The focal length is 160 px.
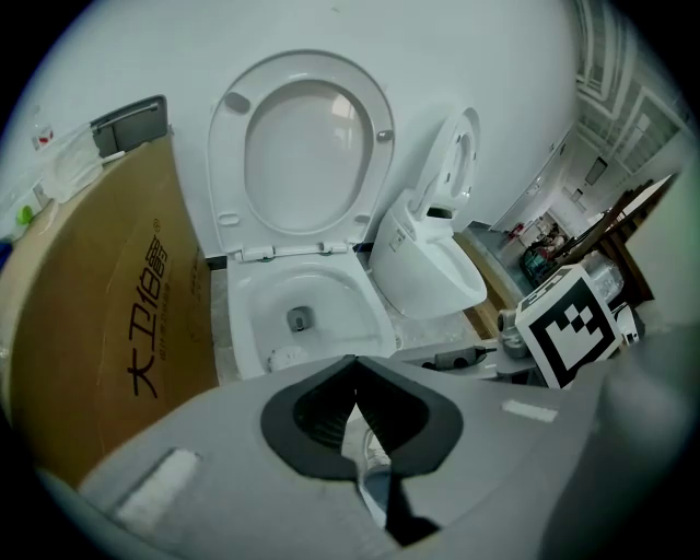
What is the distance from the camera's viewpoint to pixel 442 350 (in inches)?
5.56

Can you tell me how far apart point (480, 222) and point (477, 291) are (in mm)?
1622

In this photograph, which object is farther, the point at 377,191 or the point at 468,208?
the point at 468,208

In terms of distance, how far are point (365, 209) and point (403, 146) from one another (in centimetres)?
48.3

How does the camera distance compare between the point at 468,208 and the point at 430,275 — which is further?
the point at 468,208

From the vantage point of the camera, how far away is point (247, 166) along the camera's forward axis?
21.8cm

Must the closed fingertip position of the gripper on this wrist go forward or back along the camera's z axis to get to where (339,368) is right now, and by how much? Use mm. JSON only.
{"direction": "back", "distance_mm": 24}

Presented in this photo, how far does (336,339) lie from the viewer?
47.9cm

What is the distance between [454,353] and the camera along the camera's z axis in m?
0.13

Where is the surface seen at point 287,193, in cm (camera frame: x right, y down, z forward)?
(-12.7, -16.6, 29.0)

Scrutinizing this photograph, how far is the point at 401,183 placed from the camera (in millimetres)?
750

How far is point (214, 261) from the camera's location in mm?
650

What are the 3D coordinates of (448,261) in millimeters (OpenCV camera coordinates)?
(548, -88, 856)

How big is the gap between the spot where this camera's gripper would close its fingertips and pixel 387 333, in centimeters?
29.6

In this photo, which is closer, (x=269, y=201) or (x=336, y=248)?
(x=269, y=201)

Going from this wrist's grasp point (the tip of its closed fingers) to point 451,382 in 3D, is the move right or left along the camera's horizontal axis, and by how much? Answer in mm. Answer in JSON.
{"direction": "right", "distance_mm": 38}

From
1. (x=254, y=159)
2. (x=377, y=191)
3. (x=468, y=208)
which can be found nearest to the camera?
(x=254, y=159)

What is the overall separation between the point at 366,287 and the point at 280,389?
1.290ft

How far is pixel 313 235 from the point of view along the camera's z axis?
0.39 m

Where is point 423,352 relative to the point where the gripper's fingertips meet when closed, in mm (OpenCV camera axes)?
(66, 25, 44)

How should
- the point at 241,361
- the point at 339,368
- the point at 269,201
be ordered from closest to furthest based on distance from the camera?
the point at 339,368, the point at 241,361, the point at 269,201

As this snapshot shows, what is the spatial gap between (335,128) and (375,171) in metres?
0.12

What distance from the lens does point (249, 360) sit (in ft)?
0.82

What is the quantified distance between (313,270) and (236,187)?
281 millimetres

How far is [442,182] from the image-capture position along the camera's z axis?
0.55 meters

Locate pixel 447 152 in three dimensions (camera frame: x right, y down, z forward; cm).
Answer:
(36.0, -47.2, 48.3)

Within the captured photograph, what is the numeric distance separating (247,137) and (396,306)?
932mm
